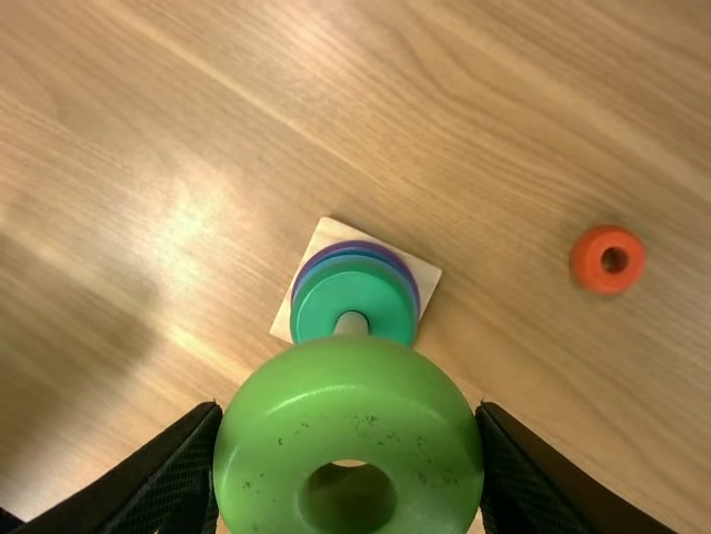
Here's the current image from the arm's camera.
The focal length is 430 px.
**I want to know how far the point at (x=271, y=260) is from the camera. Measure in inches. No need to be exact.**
roughly 11 in

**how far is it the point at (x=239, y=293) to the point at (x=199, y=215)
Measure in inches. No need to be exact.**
roughly 2 in

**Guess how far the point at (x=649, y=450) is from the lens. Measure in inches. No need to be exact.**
roughly 12 in

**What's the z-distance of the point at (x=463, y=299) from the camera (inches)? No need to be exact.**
roughly 11 in

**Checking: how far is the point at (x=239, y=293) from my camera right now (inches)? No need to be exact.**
roughly 12 in

